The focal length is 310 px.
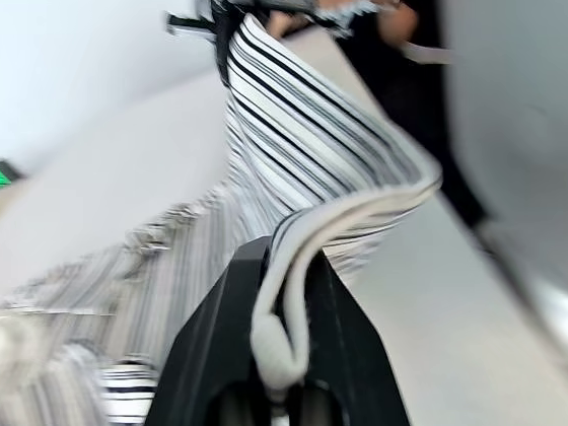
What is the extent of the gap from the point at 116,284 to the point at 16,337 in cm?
9.4

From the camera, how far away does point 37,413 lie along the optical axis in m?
0.203

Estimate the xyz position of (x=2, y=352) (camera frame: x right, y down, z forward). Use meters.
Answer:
(-0.248, 0.123, 0.267)

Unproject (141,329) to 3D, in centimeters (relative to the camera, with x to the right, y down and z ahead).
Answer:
(-11.1, 9.1, 23.7)

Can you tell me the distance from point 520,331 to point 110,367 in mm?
263

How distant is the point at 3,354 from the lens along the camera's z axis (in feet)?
0.866

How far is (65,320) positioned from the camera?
270 mm

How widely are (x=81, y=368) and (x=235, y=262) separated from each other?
8.96 inches

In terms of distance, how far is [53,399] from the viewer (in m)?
0.207

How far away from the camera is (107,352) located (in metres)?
0.226

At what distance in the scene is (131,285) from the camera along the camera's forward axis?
0.281 metres

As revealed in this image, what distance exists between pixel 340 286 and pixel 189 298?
8.22 inches

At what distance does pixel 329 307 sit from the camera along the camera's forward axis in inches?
2.37

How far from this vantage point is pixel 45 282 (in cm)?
33.8

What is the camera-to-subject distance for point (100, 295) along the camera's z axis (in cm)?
28.3

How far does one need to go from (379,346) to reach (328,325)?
0.035ft

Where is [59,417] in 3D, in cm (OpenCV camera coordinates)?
(-14.6, 13.3, 19.5)
